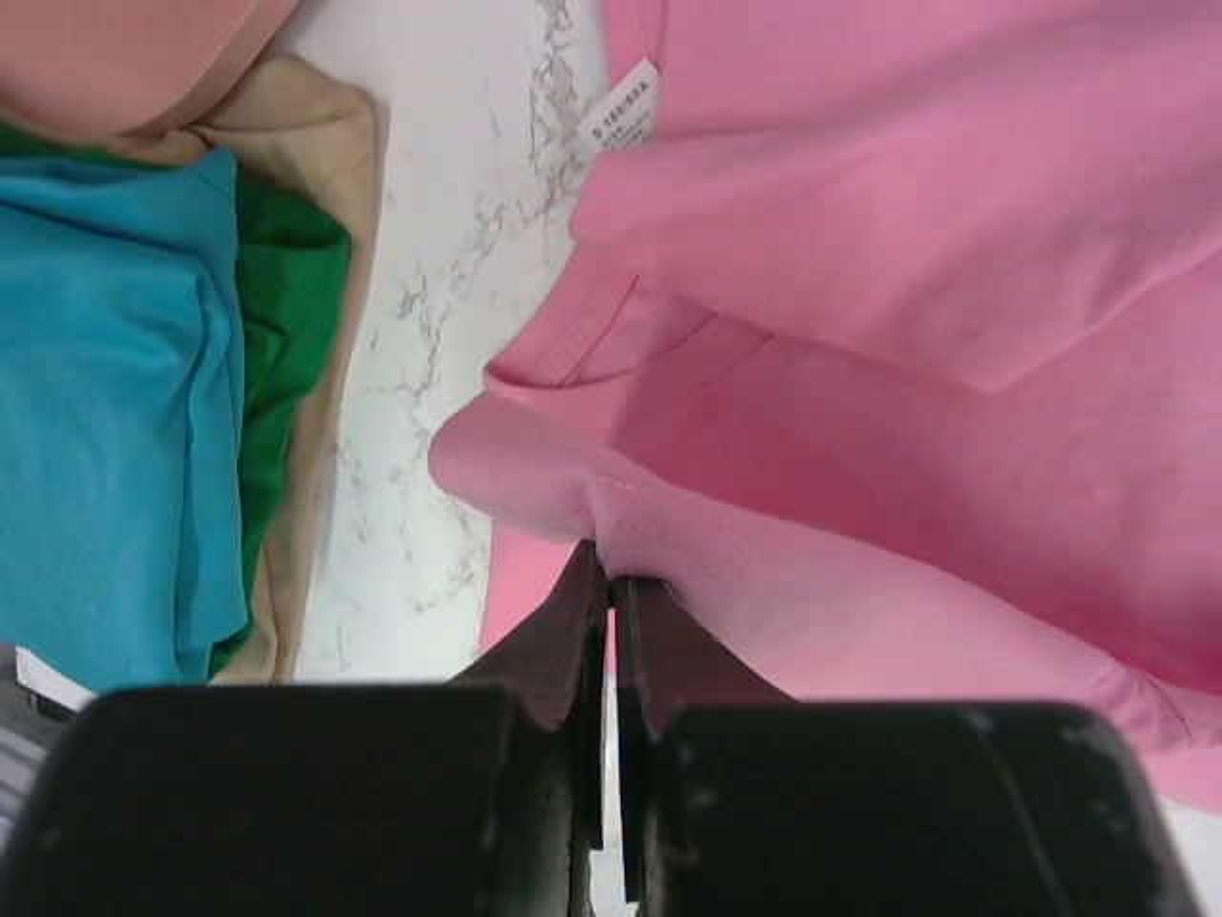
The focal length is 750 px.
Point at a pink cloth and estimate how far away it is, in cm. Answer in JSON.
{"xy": [863, 373], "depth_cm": 24.1}
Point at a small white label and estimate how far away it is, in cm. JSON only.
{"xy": [621, 123], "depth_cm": 24.5}
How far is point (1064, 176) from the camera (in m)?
0.210
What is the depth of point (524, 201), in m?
0.262
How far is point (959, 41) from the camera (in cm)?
21.0
